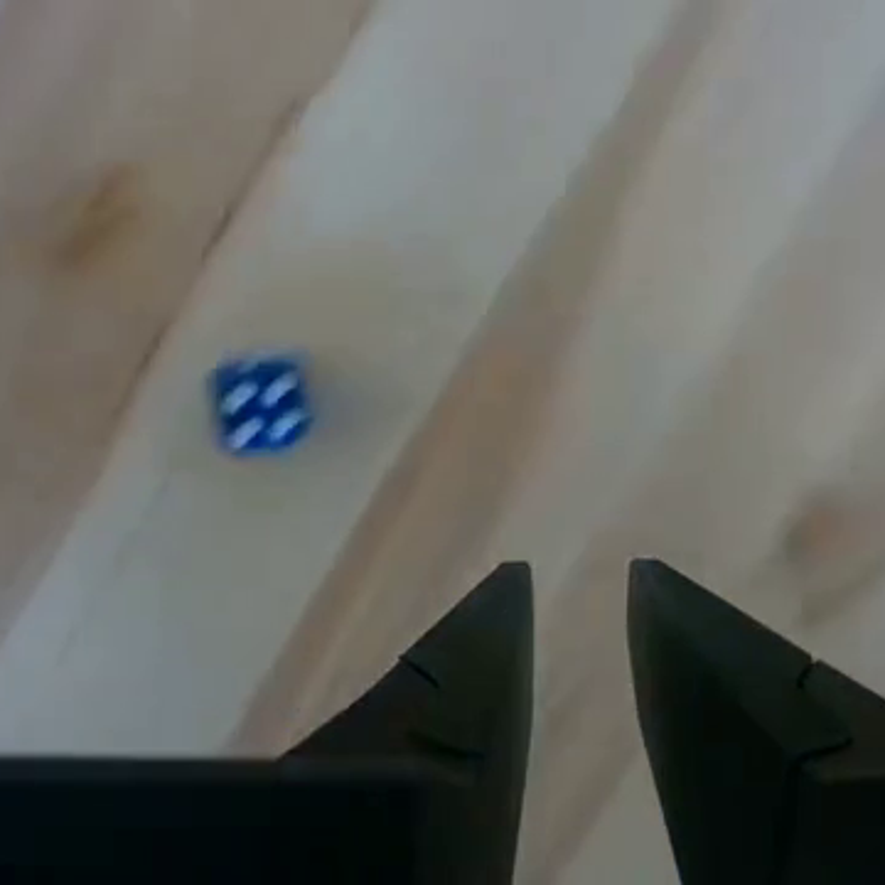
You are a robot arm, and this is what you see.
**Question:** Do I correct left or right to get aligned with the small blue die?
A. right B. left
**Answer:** B

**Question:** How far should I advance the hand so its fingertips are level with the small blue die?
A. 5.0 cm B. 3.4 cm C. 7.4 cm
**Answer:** B

